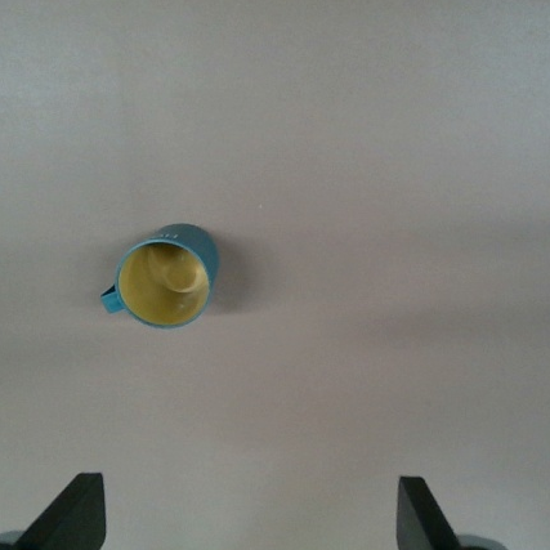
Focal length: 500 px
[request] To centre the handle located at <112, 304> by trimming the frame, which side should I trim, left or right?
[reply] Right
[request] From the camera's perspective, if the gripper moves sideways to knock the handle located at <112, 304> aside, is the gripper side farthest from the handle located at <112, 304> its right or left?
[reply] Right
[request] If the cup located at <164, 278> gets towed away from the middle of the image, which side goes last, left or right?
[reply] Right
